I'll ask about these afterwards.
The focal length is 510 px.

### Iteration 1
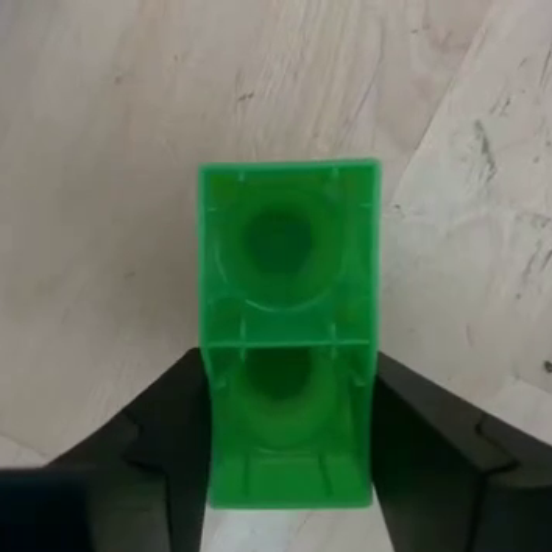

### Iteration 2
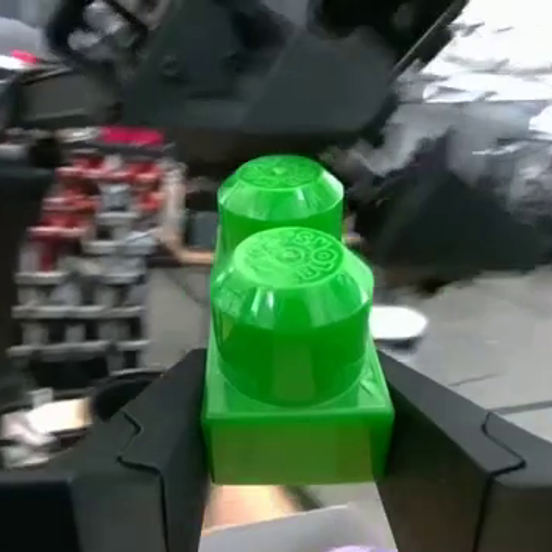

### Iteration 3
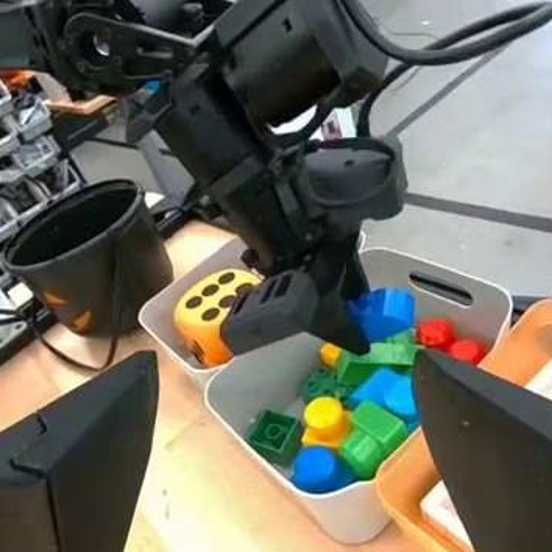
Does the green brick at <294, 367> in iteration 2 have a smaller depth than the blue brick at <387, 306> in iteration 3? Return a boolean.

True

